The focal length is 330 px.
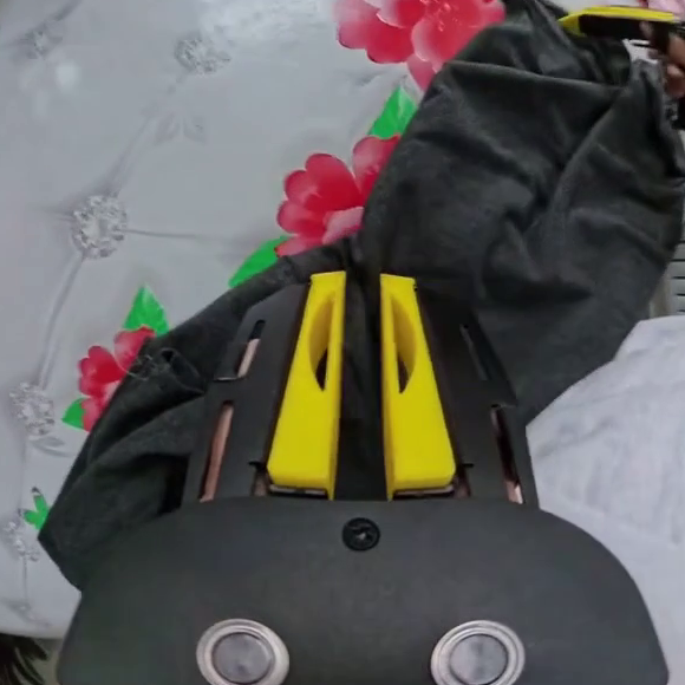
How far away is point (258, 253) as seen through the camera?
208 millimetres

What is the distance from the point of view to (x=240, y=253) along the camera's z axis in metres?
0.208

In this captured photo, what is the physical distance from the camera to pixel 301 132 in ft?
0.628

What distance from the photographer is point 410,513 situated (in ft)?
0.183

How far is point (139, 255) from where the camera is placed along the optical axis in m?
0.199

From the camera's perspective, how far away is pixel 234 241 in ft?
0.670

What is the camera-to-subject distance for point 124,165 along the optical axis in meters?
0.185
